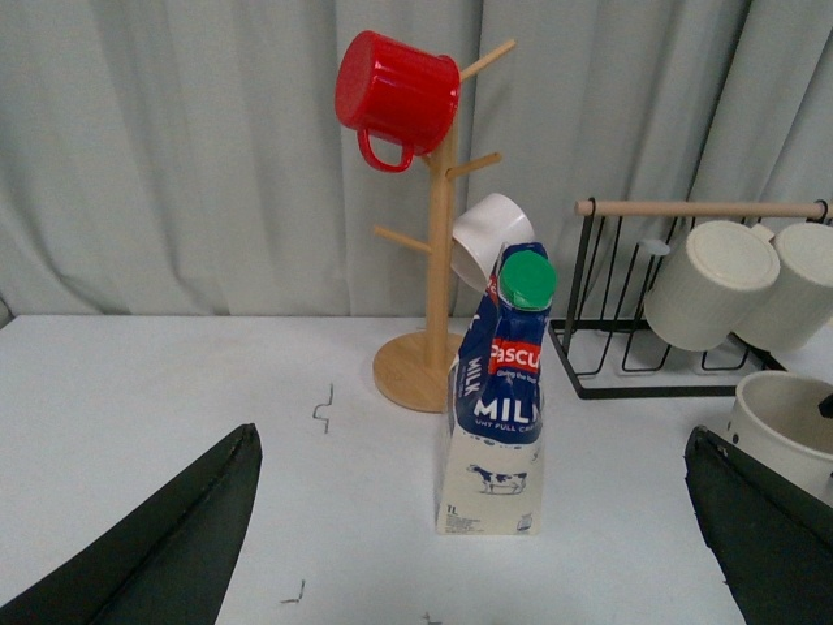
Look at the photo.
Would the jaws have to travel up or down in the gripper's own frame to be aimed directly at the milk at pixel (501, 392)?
down

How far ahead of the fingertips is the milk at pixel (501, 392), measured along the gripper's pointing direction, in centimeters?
16.7 centimeters

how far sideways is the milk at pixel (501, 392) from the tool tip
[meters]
right by 0.042 meters

